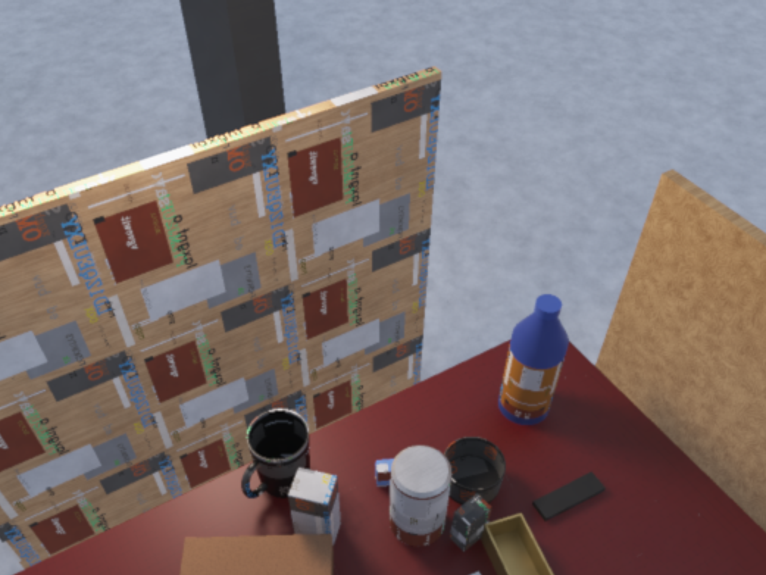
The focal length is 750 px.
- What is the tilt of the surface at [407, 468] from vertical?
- Roughly 90°.
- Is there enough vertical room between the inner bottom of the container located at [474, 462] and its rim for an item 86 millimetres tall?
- No.
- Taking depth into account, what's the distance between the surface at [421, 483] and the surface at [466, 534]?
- Roughly 97 millimetres.
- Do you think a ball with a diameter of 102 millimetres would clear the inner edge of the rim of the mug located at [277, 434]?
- No.
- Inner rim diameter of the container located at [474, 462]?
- Roughly 73 millimetres.
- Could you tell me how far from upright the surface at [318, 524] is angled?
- Roughly 0°.
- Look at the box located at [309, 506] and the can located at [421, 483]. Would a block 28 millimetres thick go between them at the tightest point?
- Yes.
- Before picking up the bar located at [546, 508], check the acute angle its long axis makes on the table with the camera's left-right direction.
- Roughly 29°.
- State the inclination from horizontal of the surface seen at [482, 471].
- Roughly 1°.
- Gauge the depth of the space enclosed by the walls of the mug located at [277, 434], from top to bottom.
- Roughly 89 millimetres.
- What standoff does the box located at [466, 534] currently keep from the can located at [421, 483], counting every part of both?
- Roughly 10 millimetres.
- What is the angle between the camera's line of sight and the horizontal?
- Roughly 44°.
